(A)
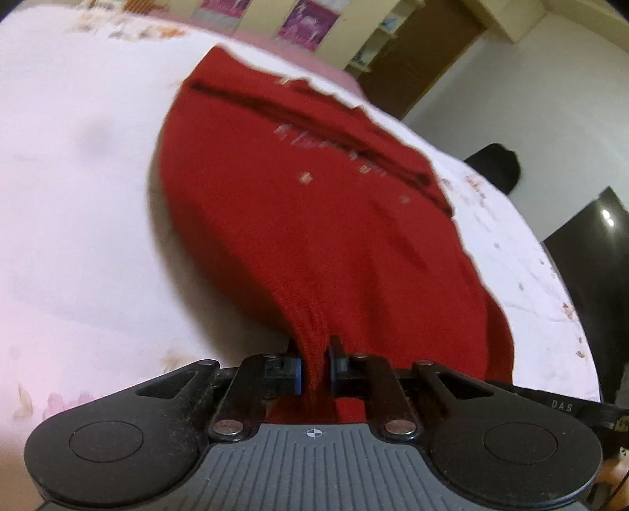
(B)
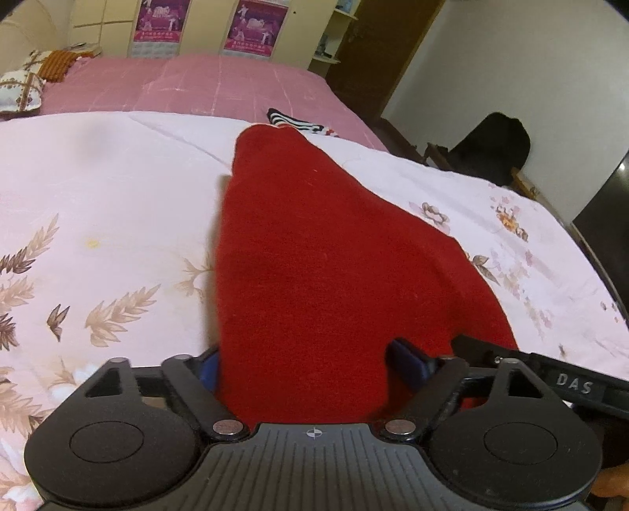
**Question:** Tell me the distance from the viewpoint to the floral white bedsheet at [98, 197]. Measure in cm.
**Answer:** 19.1 cm

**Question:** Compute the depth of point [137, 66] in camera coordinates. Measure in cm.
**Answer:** 109.2 cm

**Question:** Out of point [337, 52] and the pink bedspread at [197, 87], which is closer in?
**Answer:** The pink bedspread at [197, 87]

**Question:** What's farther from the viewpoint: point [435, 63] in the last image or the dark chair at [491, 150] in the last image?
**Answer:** Point [435, 63] in the last image

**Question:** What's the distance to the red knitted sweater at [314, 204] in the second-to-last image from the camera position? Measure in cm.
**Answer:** 22.9 cm

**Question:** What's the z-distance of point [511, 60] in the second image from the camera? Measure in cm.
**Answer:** 150.6 cm

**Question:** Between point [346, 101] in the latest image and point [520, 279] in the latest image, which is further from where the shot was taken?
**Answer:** Point [346, 101] in the latest image

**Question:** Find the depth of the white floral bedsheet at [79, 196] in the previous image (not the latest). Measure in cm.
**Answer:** 12.7 cm

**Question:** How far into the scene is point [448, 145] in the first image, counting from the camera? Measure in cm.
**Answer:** 270.8 cm

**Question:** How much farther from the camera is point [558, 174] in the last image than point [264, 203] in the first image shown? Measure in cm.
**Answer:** 121.7 cm

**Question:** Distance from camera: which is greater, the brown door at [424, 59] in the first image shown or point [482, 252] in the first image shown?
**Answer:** The brown door at [424, 59] in the first image shown

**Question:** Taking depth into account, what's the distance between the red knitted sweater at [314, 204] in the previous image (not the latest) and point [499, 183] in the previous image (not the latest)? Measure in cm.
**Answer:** 248.8 cm

